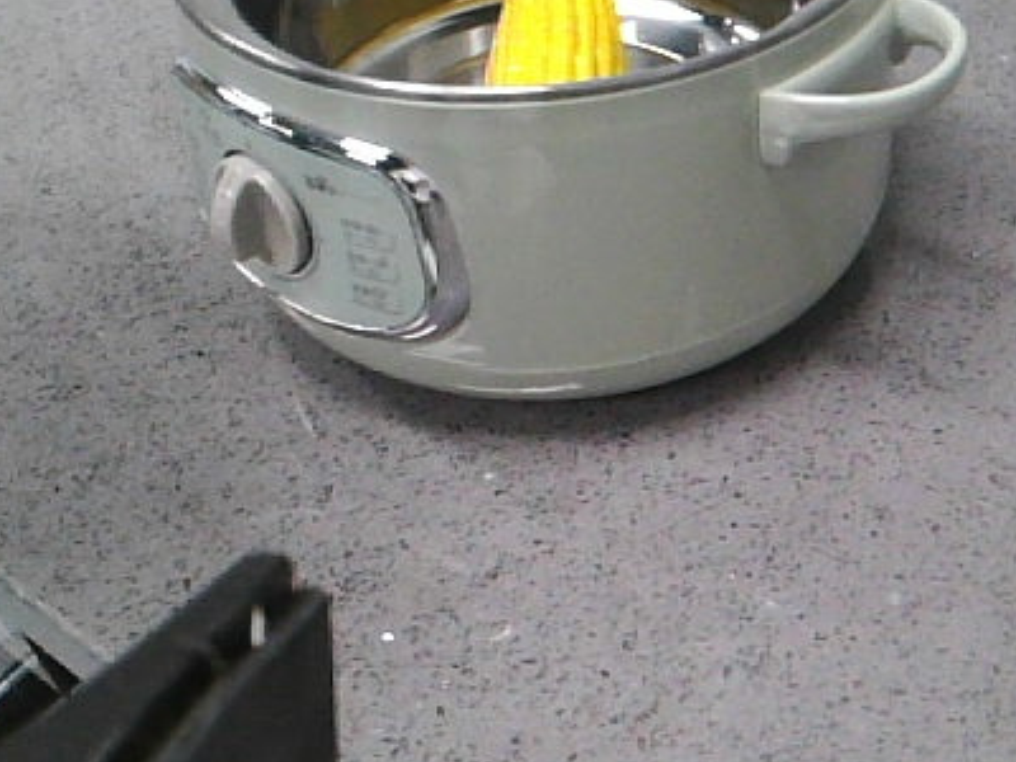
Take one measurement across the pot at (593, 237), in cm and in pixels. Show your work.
Actual size ≈ 22.8 cm
Edges: (197, 154), (939, 6)
Size in pixels = √((939 - 197)² + (154 - 6)²) = 757 px
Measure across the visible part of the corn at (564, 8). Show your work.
Actual size ≈ 4.1 cm
Edges: (501, 14), (612, 5)
Size in pixels = √((612 - 501)² + (14 - 5)²) = 111 px
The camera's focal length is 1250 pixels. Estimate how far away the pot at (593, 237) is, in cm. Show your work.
Depth = focal length × actual size / size in pixels = 1250 × 22.8 / 757 = 37.6 cm
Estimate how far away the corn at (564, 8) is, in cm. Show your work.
Depth = focal length × actual size / size in pixels = 1250 × 4.1 / 111 = 46.2 cm
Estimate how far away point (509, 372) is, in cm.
38.8
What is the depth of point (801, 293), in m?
0.41
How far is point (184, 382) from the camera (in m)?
0.44
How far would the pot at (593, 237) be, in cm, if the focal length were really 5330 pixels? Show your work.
Depth = focal length × actual size / size in pixels = 5330 × 22.8 / 757 = 160.5 cm
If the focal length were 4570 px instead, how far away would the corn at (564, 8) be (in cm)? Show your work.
Depth = focal length × actual size / size in pixels = 4570 × 4.1 / 111 = 168.8 cm
